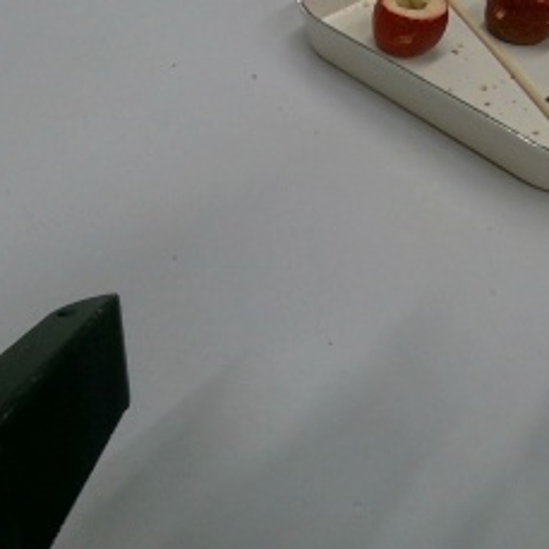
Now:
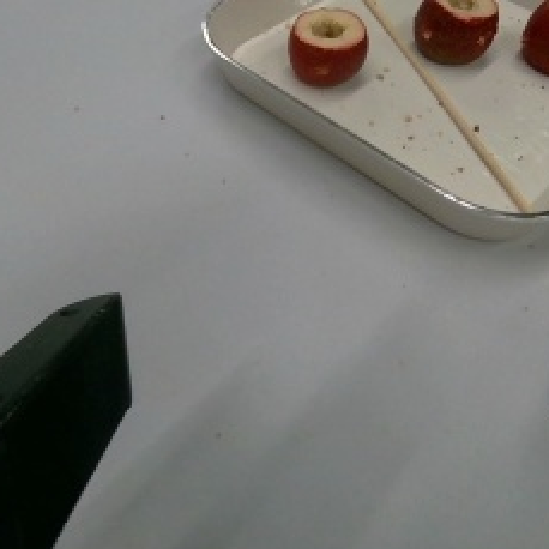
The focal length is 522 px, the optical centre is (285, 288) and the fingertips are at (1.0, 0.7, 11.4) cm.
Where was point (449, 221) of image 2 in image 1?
[530, 175]
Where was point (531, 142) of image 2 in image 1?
out of view
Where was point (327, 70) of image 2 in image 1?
[410, 39]
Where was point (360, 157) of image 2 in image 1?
[445, 111]
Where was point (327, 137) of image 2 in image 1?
[412, 94]
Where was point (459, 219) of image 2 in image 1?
[542, 170]
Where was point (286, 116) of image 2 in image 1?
[371, 77]
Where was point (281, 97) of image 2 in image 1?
[371, 55]
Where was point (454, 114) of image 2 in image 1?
[526, 86]
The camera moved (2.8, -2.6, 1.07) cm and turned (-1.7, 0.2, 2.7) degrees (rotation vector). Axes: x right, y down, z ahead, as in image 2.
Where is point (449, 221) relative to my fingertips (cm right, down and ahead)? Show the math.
Match in image 1: (530, 175)
Lens distortion: small
Without the rotation = (530, 175) rotated by (1.7, -0.2, -2.7) degrees = (524, 147)
Shift in x = 524 − 449 = 75 px
Pixels from centre = 524 − 285 = 239 px
Depth = (focal length × move right − pixels from centre × move ahead) ÷ shift = (522 × 2.8 − 239 × 1.07) ÷ 75 = (1461.6 − 255.73) ÷ 75 = 1205.87 ÷ 75 = 16.1 cm
Right of the camera = (x − centre x) × depth ÷ focal length = (449 − 285) × 16.1 ÷ 522 = 5.1 cm
Down from the camera = (y − centre y) × depth ÷ focal length = (221 − 288) × 16.1 ÷ 522 = -2.1 cm
Offset = (right, down, depth) − fingertips = (5.1, -2.1, 16.1) − (1.0, 0.7, 11.4) = (4.1, -2.8, 4.7) cm
If I closed now, would that point be between the fingertips? no
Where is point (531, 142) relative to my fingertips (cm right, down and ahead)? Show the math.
Match in image 1: out of view, so can't triangulate
Depth by eye ≈ 18.6 cm
Right of the camera = (x − centre x) × depth ÷ focal length = (531 − 285) × 18.6 ÷ 522 = 8.8 cm
Down from the camera = (y − centre y) × depth ÷ focal length = (142 − 288) × 18.6 ÷ 522 = -5.2 cm
Offset = (right, down, depth) − fingertips = (8.8, -5.2, 18.6) − (1.0, 0.7, 11.4) = (7.8, -5.9, 7.2) cm
If I closed now, would that point be between the fingertips? no
